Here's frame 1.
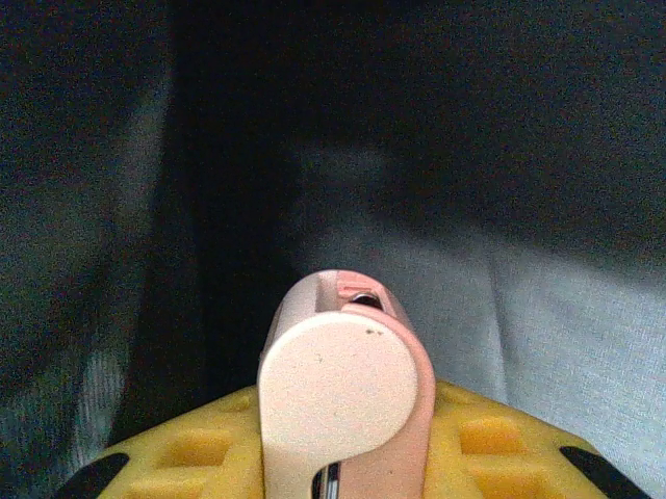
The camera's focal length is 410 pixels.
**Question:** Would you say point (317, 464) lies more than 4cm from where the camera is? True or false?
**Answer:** True

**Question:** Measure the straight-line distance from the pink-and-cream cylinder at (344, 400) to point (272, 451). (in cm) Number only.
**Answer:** 1.4

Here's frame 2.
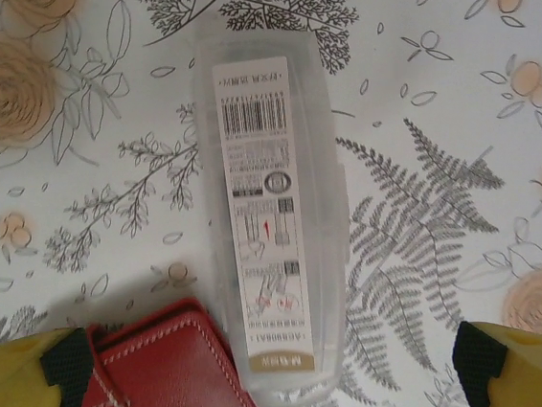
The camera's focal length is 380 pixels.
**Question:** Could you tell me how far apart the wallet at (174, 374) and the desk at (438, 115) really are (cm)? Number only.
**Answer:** 14.1

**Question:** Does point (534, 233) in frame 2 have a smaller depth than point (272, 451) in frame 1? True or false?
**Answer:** False

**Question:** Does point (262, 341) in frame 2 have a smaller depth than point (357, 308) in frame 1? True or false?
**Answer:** False

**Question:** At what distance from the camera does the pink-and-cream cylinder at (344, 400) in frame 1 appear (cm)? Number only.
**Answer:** 6.5

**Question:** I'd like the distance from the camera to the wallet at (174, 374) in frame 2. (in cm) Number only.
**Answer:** 14.0

